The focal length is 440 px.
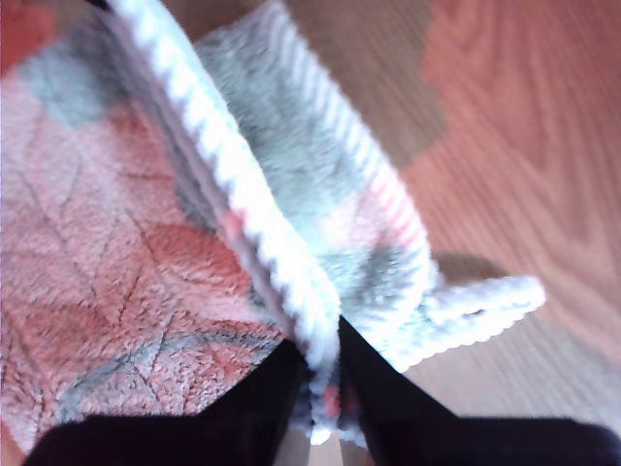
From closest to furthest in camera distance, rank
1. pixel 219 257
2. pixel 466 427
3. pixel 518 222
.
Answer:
pixel 466 427
pixel 219 257
pixel 518 222

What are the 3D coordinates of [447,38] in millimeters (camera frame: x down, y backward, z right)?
(-80, -180, 53)

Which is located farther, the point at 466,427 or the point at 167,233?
the point at 167,233

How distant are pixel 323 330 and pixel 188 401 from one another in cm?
6.5

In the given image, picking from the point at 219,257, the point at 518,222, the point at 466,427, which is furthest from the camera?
the point at 518,222

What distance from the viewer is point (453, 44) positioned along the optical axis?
180mm

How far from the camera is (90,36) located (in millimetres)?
152

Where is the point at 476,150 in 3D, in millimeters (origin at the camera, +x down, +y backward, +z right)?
(-34, -179, 65)

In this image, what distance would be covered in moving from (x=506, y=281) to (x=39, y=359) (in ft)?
0.546

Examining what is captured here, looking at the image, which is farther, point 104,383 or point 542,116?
point 542,116

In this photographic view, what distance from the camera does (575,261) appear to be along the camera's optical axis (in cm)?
18.3

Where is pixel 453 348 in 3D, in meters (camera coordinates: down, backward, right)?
(0.045, -0.175, 0.054)

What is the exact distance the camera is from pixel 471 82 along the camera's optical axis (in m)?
0.180

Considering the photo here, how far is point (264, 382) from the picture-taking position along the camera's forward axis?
8.9 centimetres

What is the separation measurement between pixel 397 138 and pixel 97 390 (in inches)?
5.51

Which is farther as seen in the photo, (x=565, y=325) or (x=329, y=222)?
(x=565, y=325)

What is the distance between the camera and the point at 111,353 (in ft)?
0.469

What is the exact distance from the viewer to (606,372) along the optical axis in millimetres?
183

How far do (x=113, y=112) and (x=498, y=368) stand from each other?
17.1 cm

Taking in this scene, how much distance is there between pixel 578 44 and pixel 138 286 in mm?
200

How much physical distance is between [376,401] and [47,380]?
11.6 centimetres

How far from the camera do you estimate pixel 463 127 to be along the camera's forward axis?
0.588 ft

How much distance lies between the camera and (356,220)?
154mm
